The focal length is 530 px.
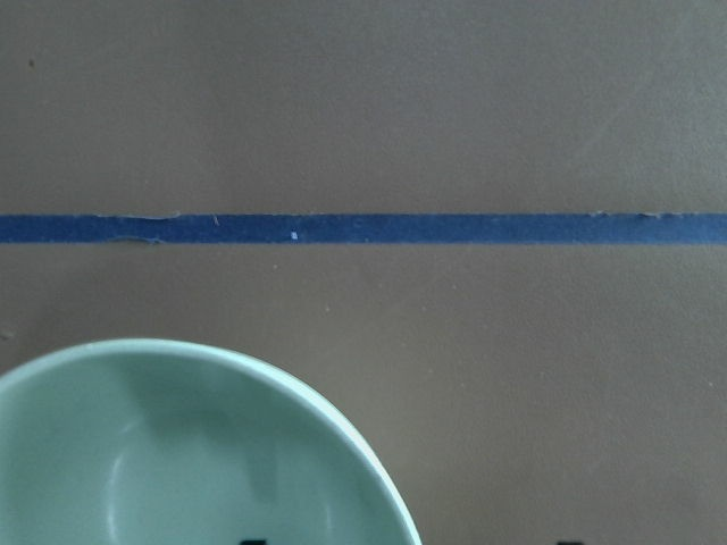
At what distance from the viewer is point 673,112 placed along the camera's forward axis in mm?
172

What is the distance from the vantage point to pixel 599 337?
0.17 metres

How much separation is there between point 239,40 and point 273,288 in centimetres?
8.5

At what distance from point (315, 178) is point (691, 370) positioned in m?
0.14

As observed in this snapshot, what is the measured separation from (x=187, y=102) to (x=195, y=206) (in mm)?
35

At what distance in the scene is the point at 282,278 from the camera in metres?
0.18

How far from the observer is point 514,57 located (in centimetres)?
17.4

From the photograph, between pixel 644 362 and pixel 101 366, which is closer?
pixel 101 366

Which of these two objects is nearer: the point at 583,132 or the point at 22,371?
the point at 22,371

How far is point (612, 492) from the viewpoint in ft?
0.57

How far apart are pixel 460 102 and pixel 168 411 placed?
0.14 meters

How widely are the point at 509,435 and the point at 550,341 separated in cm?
3.4

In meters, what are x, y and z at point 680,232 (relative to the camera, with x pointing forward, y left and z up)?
(0.172, -0.104, 0.013)

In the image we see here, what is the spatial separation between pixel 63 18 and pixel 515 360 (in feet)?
0.64

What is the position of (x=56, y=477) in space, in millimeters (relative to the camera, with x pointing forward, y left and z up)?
(162, 95, -64)

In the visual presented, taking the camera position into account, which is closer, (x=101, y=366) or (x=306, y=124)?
(x=101, y=366)

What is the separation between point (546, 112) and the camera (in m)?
0.17

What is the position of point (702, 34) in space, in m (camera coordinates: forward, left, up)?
(0.172, -0.111, 0.078)

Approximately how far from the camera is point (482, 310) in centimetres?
17.5

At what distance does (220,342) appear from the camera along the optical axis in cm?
17.9

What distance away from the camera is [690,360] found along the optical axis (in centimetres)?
17.3
